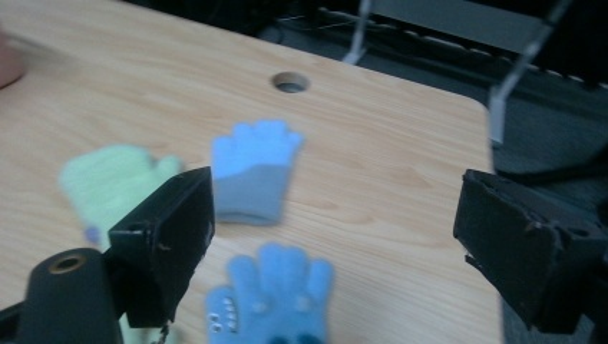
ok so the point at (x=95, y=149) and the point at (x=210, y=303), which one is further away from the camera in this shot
point at (x=95, y=149)
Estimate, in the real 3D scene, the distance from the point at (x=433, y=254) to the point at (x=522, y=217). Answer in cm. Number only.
20.5
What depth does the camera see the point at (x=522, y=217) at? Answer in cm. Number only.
6.8
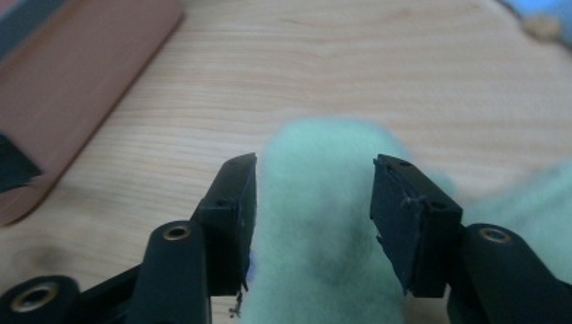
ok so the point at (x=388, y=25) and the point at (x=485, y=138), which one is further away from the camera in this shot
point at (x=388, y=25)
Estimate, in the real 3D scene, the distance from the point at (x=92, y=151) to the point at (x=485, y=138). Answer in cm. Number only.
25.2
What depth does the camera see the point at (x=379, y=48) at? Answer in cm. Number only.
20.7
